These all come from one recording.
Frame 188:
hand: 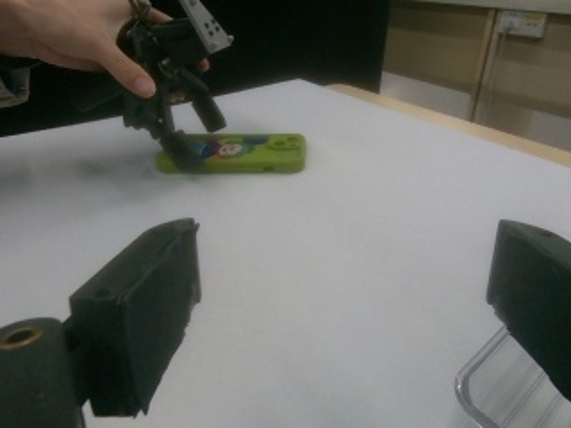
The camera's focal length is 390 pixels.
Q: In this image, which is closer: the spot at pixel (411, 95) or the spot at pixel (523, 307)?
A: spot at pixel (523, 307)
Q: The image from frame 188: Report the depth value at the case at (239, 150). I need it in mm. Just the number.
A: 404
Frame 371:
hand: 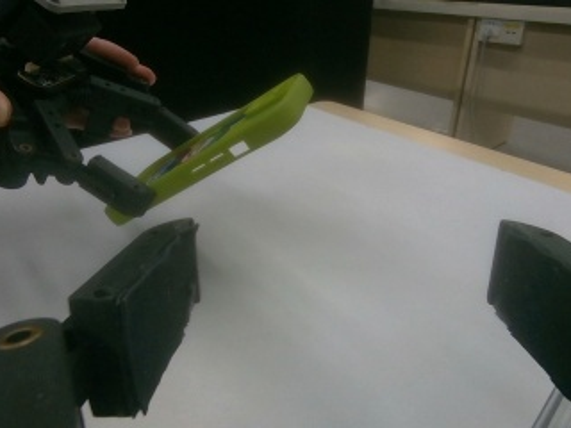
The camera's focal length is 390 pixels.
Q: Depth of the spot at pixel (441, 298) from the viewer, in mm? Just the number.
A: 262
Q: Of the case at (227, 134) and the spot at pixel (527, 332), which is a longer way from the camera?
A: case at (227, 134)
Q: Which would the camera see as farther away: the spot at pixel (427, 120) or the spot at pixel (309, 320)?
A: spot at pixel (427, 120)
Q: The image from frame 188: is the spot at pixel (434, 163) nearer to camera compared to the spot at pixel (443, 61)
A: Yep.
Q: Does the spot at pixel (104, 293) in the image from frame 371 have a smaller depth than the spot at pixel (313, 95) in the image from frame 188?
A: Yep.
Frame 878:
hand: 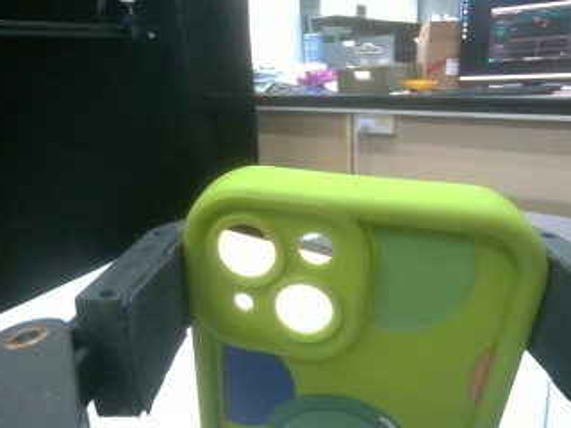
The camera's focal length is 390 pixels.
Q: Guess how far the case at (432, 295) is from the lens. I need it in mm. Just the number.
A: 81
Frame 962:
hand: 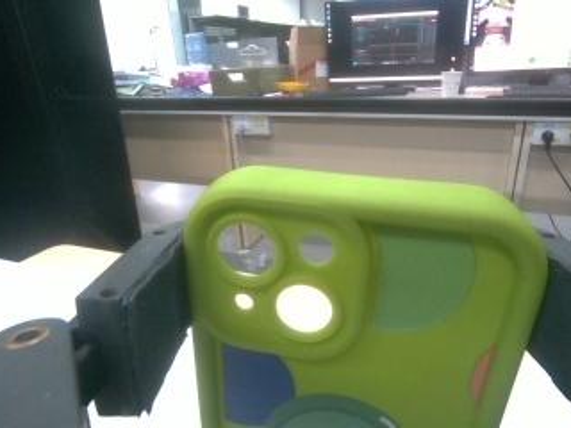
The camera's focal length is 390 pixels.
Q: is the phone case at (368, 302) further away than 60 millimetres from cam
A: Yep.
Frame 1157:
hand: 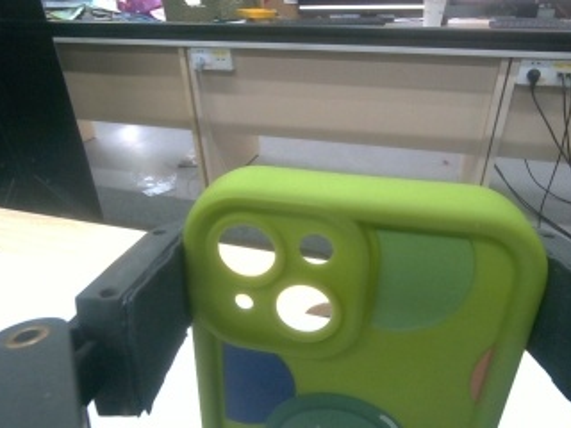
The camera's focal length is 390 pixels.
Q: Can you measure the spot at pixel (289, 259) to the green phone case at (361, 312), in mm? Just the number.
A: 19
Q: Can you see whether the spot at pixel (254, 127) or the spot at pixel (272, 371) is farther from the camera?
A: spot at pixel (254, 127)
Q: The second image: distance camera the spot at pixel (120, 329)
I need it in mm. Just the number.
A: 64
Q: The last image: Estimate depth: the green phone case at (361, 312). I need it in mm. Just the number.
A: 83
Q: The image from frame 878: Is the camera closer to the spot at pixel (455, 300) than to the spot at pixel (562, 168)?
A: Yep.
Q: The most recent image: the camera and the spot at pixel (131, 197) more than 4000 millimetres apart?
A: Nope.
